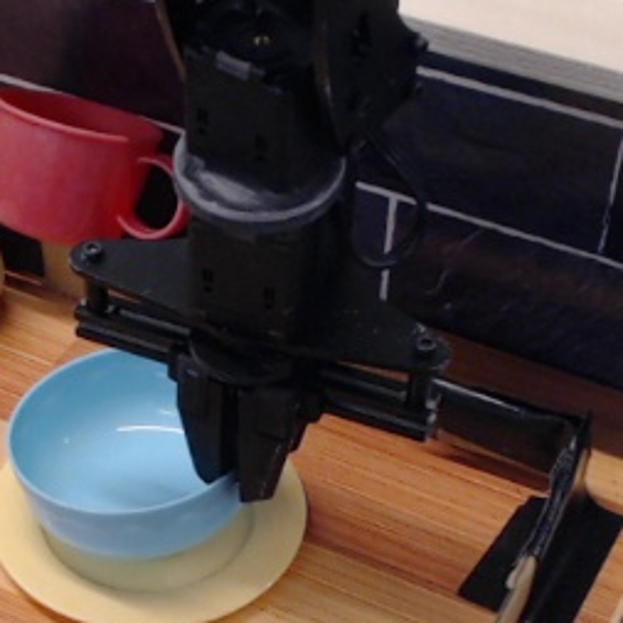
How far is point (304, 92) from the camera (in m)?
0.319
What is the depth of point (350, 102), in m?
0.321
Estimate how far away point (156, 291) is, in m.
0.387
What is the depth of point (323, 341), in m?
0.375
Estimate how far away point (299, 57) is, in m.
0.317
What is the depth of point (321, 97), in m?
0.312
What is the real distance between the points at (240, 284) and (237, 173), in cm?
3.4
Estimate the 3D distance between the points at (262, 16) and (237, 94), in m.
0.020
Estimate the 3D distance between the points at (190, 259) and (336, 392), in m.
0.054
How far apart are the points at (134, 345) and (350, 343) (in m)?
0.066
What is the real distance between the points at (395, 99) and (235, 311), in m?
0.065
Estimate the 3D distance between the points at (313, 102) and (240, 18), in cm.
2.5
